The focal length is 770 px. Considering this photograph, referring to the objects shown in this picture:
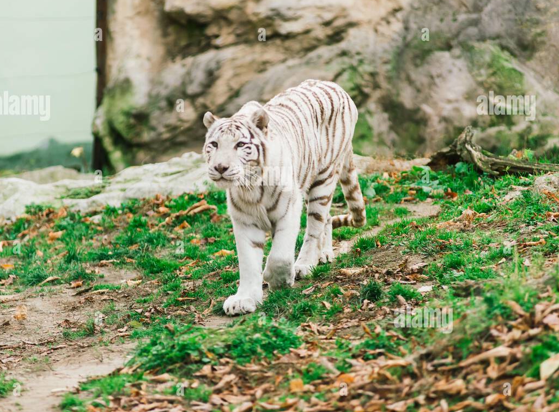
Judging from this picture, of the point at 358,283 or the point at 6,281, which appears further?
the point at 6,281

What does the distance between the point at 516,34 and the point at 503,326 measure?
7.27 meters

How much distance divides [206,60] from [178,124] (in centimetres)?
102

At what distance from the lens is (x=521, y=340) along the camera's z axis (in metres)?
4.08

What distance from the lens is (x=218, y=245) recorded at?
7.83 m

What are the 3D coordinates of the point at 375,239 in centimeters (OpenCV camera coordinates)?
(86, 30, 689)

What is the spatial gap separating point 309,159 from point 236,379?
2.54m

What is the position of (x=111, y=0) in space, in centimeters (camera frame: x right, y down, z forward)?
(-259, -317, 1179)

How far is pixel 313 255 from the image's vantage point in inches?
256

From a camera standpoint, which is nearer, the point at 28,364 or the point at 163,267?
the point at 28,364

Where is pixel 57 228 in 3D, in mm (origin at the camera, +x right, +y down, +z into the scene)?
(-2651, 267, 9109)

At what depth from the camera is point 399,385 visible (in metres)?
4.07

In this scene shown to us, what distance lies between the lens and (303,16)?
434 inches

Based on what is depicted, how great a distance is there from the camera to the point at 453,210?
743cm

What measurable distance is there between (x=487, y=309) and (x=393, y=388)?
29.1 inches

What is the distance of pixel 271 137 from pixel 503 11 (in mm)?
6102

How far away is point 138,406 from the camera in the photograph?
13.9 ft

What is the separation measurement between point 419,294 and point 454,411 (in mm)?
1542

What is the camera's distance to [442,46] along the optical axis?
10.7 metres

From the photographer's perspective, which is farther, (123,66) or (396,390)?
(123,66)

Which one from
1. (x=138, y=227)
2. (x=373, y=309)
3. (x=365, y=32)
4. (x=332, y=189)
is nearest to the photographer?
(x=373, y=309)

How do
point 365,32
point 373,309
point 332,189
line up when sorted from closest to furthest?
point 373,309, point 332,189, point 365,32

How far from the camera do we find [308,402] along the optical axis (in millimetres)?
4115
